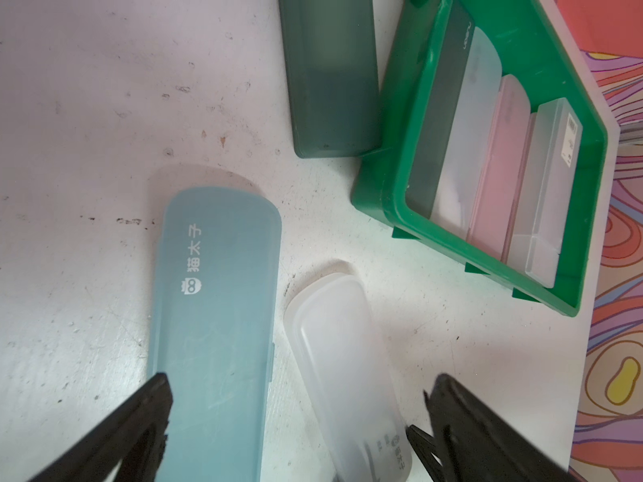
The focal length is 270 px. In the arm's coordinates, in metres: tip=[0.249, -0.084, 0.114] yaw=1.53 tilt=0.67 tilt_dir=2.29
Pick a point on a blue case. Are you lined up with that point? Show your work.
Blue case: pixel (211, 348)
Spot straight below the gripper: (231, 319)
Gap right in the picture ≈ -0.012 m
Gap up in the picture ≈ -0.015 m
Picture right, in the arm's axes = (cos(yaw), sin(yaw)) = (cos(1.53), sin(1.53)) = (0.041, 0.999)
Picture up, in the arm's axes = (-sin(yaw), cos(yaw)) = (-0.999, 0.041)
Move = gap right × picture right + gap up × picture up = -0.012 × (0.041, 0.999) + (-0.015) × (-0.999, 0.041) = (0.014, -0.013) m
New position = tip + move = (0.249, -0.084) + (0.014, -0.013) = (0.263, -0.097) m
Length of the move = √(0.014² + (-0.013)²) = 0.019 m
Lined up (within 0.02 m)? 0.019 < 0.02, so yes
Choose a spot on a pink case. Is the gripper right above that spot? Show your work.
Pink case: pixel (500, 176)
Spot straight below the gripper: (231, 319)
Gap right in the picture ≈ 0.309 m
Gap up in the picture ≈ 0.110 m
Picture right, in the arm's axes = (cos(yaw), sin(yaw)) = (cos(1.53), sin(1.53)) = (0.041, 0.999)
Picture up, in the arm's axes = (-sin(yaw), cos(yaw)) = (-0.999, 0.041)
Move = gap right × picture right + gap up × picture up = 0.309 × (0.041, 0.999) + 0.110 × (-0.999, 0.041) = (-0.097, 0.313) m
New position = tip + move = (0.249, -0.084) + (-0.097, 0.313) = (0.152, 0.229) m
Length of the move = √((-0.097)² + 0.313²) = 0.328 m
Lined up (within 0.02 m)? 0.328 ≥ 0.02, so no
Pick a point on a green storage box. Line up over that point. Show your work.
Green storage box: pixel (513, 22)
Spot straight below the gripper: (231, 319)
Gap right in the picture ≈ 0.275 m
Gap up in the picture ≈ 0.246 m
Picture right, in the arm's axes = (cos(yaw), sin(yaw)) = (cos(1.53), sin(1.53)) = (0.041, 0.999)
Picture up, in the arm's axes = (-sin(yaw), cos(yaw)) = (-0.999, 0.041)
Move = gap right × picture right + gap up × picture up = 0.275 × (0.041, 0.999) + 0.246 × (-0.999, 0.041) = (-0.234, 0.285) m
New position = tip + move = (0.249, -0.084) + (-0.234, 0.285) = (0.015, 0.201) m
Length of the move = √((-0.234)² + 0.285²) = 0.369 m
Already lined up (within 0.02 m)? 0.369 ≥ 0.02, so no
